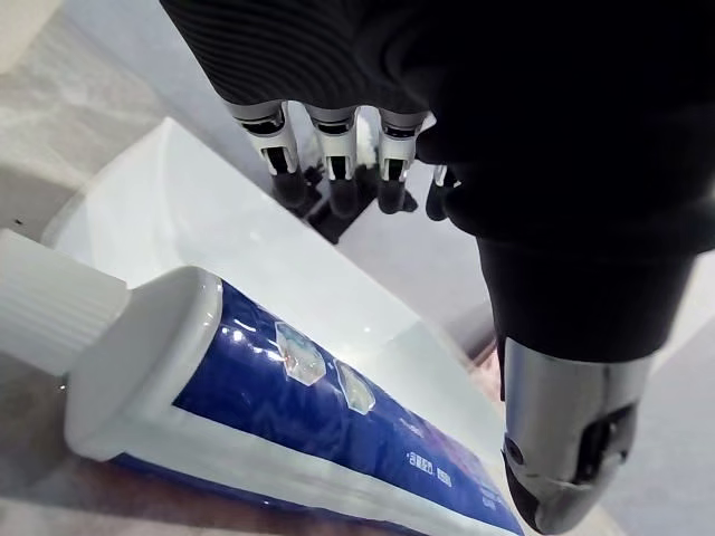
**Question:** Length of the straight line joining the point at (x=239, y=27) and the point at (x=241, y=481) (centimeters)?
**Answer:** My estimate is 8.5 cm.

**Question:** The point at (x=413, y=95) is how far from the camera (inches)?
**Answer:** Depth: 2.4 in.

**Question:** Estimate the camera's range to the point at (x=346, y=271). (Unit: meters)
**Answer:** The point at (x=346, y=271) sits about 0.438 m away.

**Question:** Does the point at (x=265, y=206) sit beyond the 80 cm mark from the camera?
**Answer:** Nope

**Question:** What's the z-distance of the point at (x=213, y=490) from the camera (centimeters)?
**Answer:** The camera is 6.5 cm from the point at (x=213, y=490).

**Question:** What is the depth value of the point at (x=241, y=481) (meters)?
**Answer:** Around 0.065 m.

